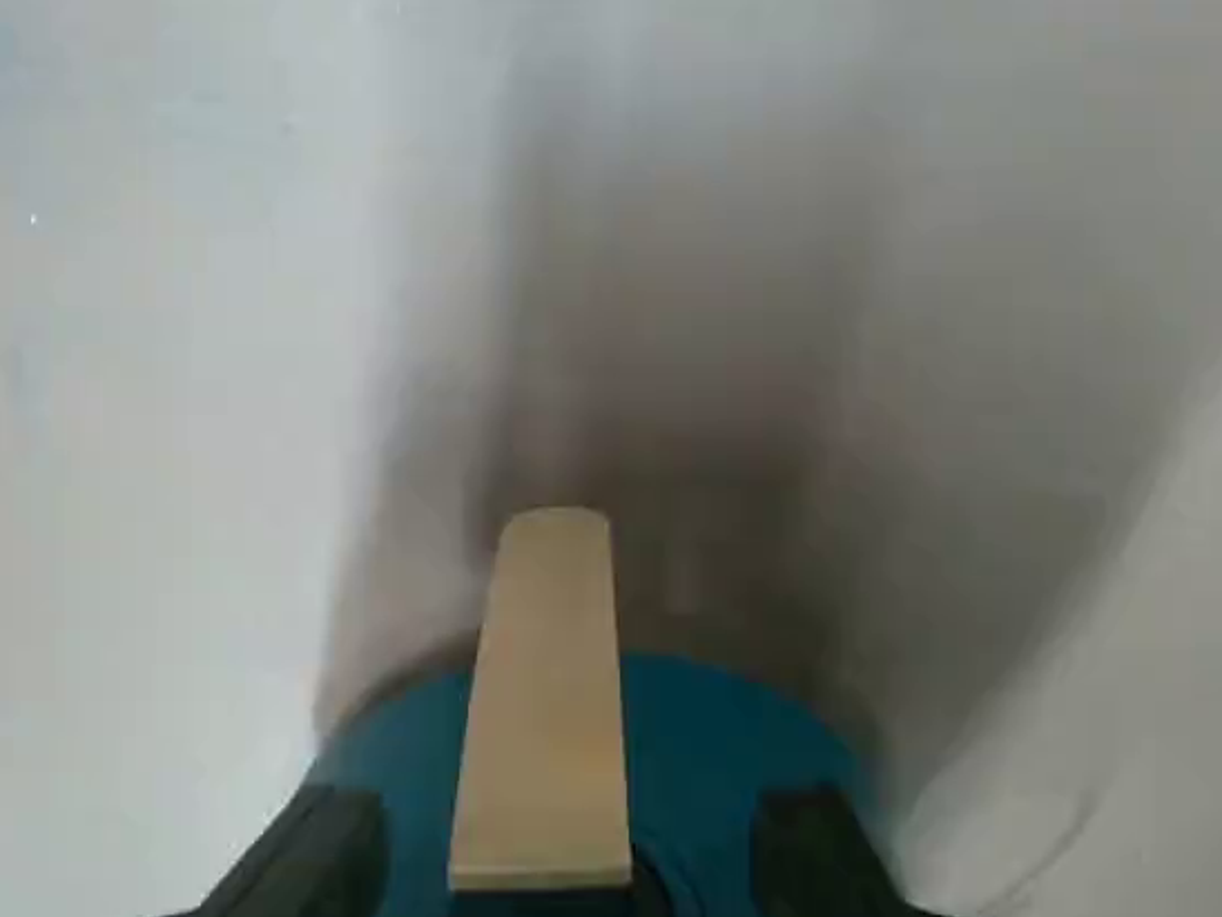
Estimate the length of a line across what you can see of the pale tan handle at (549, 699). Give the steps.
Real span ≈ 3.3 cm
Edge pixels: (471, 699), (618, 699)
Span in the image = 618 - 471 = 147 px
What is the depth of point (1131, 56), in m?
0.215
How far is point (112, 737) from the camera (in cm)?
31.6
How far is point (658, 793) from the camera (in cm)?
22.5
